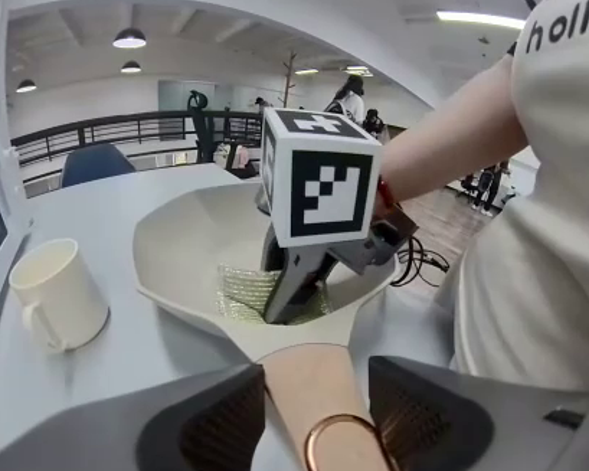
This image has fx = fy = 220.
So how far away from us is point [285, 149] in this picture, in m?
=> Relative to the camera, point [285, 149] sits at a depth of 0.108 metres.
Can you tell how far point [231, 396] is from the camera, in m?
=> Looking through the camera, point [231, 396] is about 0.071 metres away.
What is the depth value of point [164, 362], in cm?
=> Measured from the camera, point [164, 362] is 18.1 centimetres away.
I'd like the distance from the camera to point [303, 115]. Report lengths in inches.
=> The distance between the lens and point [303, 115] is 5.5 inches.
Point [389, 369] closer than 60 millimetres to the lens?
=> No
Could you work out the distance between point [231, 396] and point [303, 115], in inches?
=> Taking depth into account, point [231, 396] and point [303, 115] are 6.4 inches apart.
